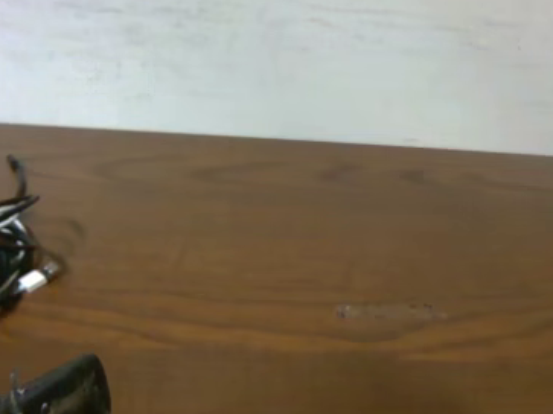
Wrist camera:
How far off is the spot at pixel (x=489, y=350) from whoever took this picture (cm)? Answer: 31.7 centimeters
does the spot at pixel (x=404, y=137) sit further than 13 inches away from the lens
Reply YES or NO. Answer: YES
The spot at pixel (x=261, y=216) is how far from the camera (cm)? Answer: 47.7 centimeters
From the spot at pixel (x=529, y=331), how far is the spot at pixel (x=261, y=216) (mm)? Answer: 256 millimeters
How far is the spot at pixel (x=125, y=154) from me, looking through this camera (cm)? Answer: 60.0 centimeters
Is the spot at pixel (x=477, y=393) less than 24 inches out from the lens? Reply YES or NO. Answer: YES
